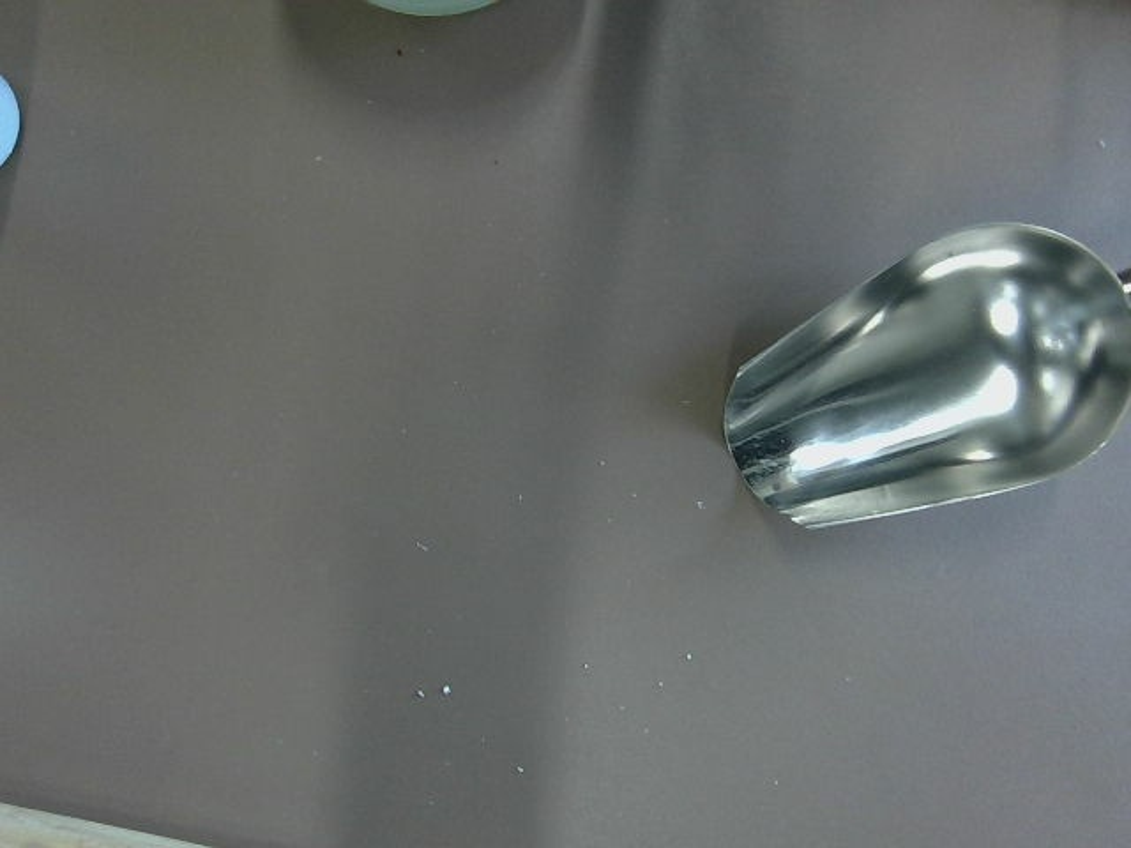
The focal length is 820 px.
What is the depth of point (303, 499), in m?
0.352
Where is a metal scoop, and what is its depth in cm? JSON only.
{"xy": [964, 375], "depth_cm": 31.2}
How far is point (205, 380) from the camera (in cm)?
35.7
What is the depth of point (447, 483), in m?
0.349
